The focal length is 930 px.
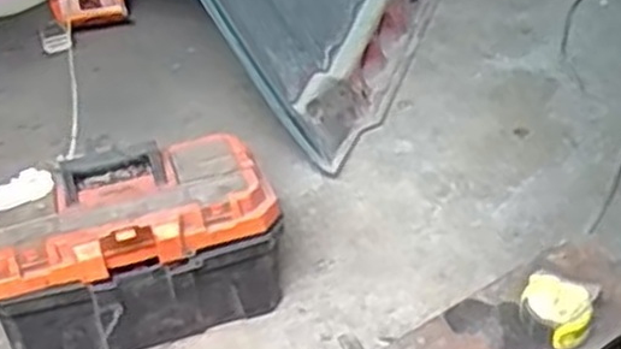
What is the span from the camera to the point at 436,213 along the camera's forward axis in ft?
4.901

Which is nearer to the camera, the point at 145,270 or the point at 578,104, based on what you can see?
the point at 145,270

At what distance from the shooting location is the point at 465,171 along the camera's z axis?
1.569 m

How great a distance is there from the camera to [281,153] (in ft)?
5.396

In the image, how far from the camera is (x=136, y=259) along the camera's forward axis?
1177 mm

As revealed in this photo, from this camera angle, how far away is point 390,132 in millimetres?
1682

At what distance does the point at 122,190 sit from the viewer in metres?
1.257

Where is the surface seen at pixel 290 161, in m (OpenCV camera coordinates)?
(-0.035, -0.022, 1.638)

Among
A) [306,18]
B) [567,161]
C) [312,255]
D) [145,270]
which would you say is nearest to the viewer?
[145,270]

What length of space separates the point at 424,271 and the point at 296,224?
0.715 feet

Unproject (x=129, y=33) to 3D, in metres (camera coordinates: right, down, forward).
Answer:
(-0.412, -0.321, 2.103)

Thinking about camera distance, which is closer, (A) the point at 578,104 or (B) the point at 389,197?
(B) the point at 389,197

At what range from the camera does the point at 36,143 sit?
176.6 cm

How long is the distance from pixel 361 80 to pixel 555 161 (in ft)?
1.315

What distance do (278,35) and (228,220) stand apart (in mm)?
515

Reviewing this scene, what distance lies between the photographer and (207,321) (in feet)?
4.256

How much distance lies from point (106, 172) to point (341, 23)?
691mm

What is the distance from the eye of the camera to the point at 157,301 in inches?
48.12

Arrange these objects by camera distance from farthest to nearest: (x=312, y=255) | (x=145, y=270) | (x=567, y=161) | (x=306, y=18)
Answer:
(x=306, y=18), (x=567, y=161), (x=312, y=255), (x=145, y=270)

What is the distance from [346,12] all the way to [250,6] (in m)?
0.296

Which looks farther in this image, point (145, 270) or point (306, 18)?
point (306, 18)

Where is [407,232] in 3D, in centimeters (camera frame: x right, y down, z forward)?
(15.2, 9.1, 146.2)

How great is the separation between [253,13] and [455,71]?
50.2cm
